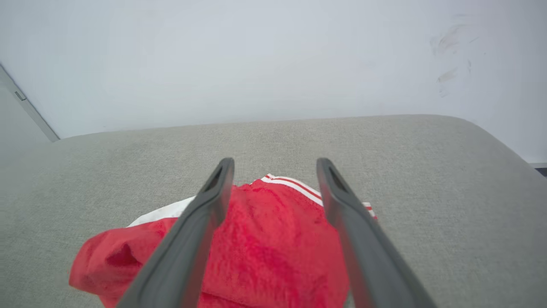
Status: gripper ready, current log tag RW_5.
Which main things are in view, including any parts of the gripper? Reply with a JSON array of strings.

["red cloth with white stripes", "grey surface", "white wall", "two dark gripper fingers"]

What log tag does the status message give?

The log tag given is RW_5.

The spot at column 265, row 31 is how far from the camera?

The camera is 20.3 inches from the spot at column 265, row 31.

Could you check which is nearer to the camera, the spot at column 495, row 75 or the spot at column 445, row 123?

The spot at column 445, row 123 is nearer.

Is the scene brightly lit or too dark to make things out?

The scene is lit well enough to make things out clearly.

Compare the spot at column 192, row 132 with the spot at column 211, row 157: which one is closer to the camera?

the spot at column 211, row 157

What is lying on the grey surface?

A red cloth with white stripes

How far away from the viewer does the garment at column 273, row 248 sit?

The garment at column 273, row 248 sits about 6.9 inches away.

